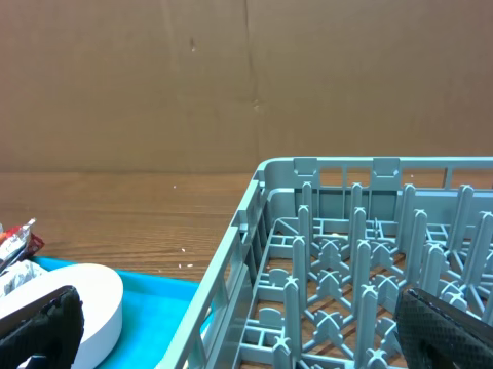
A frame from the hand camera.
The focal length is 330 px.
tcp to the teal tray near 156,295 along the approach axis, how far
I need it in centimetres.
20.4
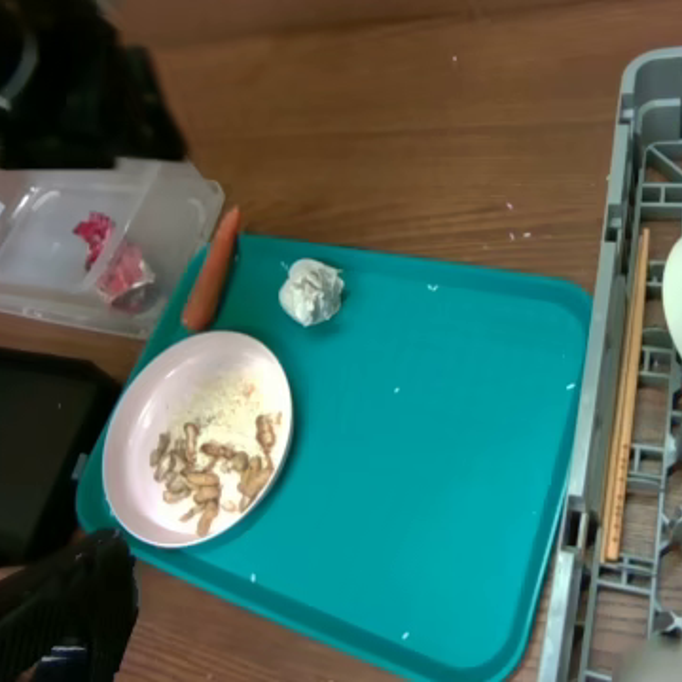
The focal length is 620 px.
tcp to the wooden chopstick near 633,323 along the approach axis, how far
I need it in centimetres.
33.5
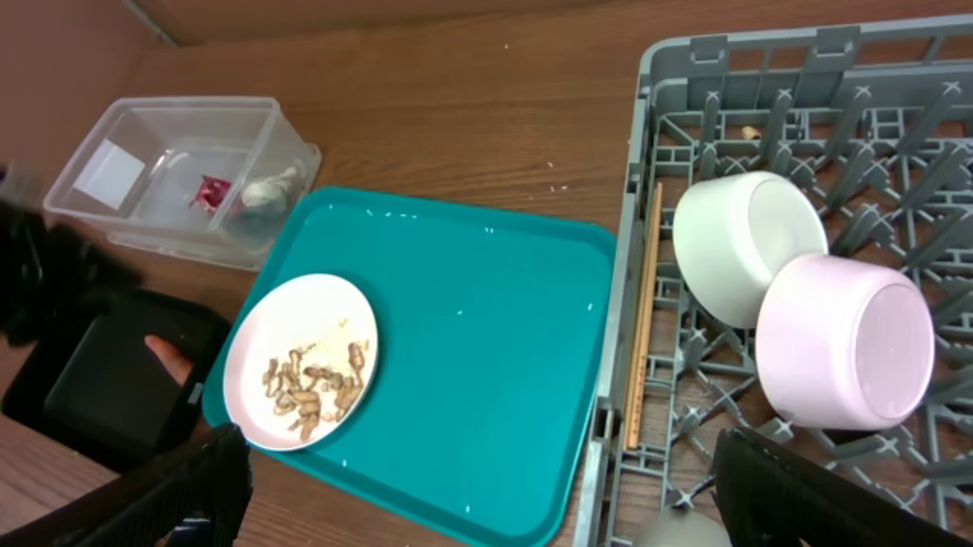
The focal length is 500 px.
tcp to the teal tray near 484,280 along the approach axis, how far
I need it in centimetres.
38.4
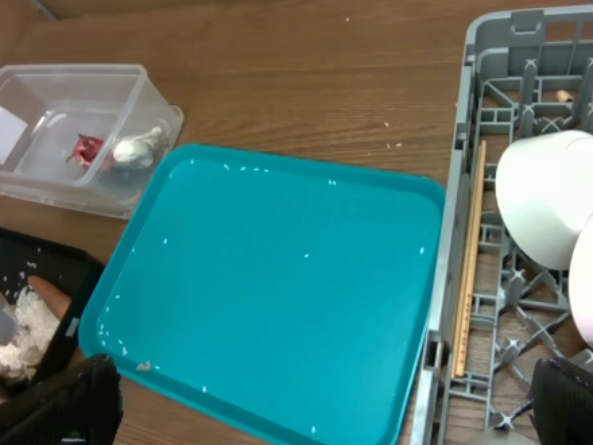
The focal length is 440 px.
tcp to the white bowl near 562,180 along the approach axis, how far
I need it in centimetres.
23.7
